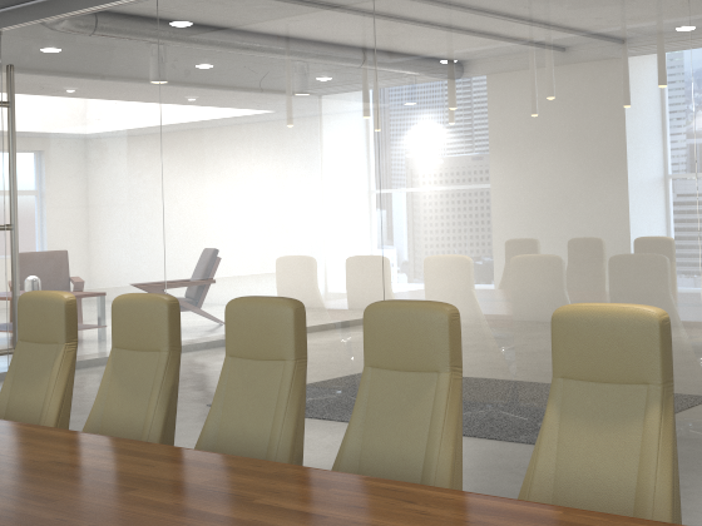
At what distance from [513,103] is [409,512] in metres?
3.22

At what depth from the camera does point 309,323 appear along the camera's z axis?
7.03 meters

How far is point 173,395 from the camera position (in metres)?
5.14

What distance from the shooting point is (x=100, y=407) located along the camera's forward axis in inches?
211

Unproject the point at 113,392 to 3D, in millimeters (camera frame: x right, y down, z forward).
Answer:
(-1102, 599, 5335)

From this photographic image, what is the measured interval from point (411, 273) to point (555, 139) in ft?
4.03

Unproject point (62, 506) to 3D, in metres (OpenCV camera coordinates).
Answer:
(-0.86, 0.73, 3.47)

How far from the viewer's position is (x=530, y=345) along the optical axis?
5942 millimetres

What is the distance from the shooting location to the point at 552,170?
578cm

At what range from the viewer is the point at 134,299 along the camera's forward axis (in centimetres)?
529

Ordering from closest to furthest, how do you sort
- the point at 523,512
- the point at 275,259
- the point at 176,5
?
the point at 523,512 → the point at 275,259 → the point at 176,5

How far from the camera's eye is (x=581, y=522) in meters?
3.00

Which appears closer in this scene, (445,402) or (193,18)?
(445,402)

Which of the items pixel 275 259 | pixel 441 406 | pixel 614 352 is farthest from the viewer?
pixel 275 259

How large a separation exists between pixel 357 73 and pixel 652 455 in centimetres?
367

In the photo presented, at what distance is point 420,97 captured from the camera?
6.34 m

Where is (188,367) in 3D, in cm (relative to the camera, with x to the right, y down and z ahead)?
(-111, 71, 782)

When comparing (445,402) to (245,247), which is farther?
(245,247)

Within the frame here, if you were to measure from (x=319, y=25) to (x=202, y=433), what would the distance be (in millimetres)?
2986

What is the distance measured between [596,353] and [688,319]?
1.77 metres

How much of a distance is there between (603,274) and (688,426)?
0.85m

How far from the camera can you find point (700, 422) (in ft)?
17.5

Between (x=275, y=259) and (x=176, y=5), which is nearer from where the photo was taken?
(x=275, y=259)
